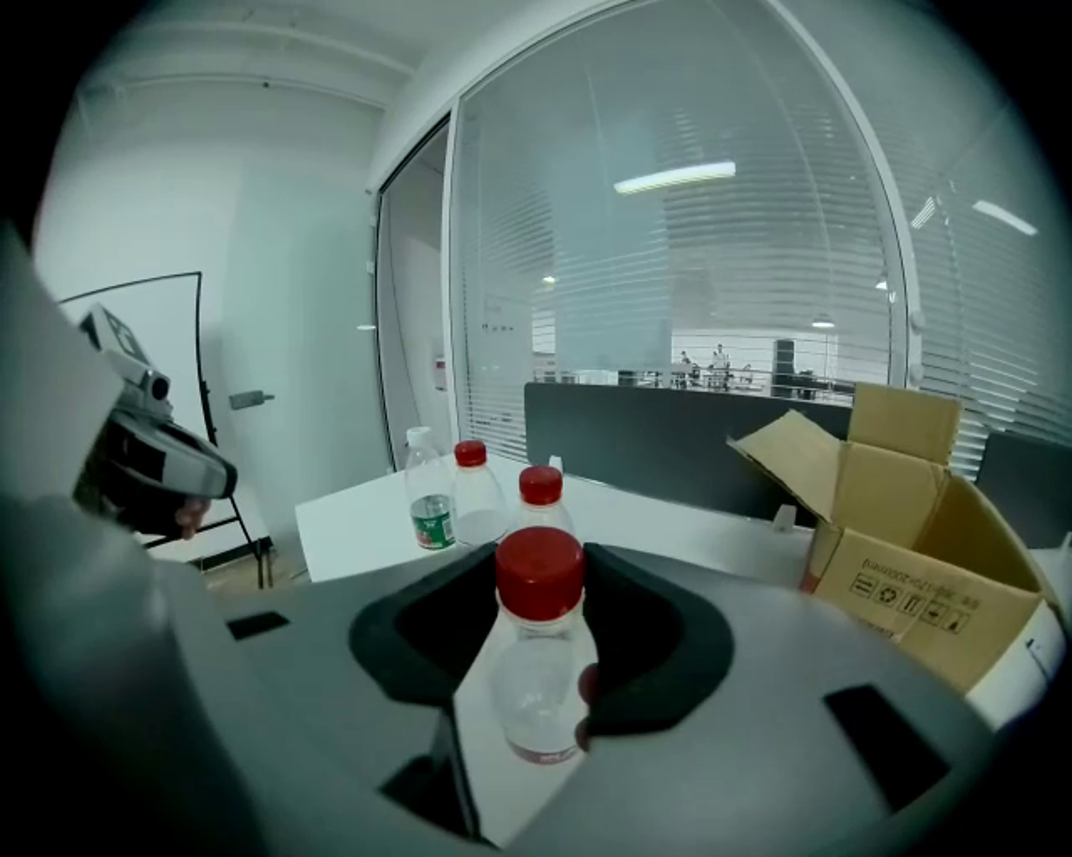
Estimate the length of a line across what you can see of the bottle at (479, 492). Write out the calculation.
Real size ≈ 5.0 cm
Edge pixels: (453, 492), (501, 492)
Size in pixels = 501 − 453 = 48 px
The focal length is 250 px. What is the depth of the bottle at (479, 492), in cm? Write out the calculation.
Distance = focal length × real size ÷ size in pixels = 250 × 5.0 ÷ 48 = 26.0 cm
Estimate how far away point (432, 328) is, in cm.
203.4
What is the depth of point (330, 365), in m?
1.239
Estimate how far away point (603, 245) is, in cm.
54.6
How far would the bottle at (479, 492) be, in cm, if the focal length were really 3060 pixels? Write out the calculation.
Distance = focal length × real size ÷ size in pixels = 3060 × 5.0 ÷ 48 = 318.8 cm
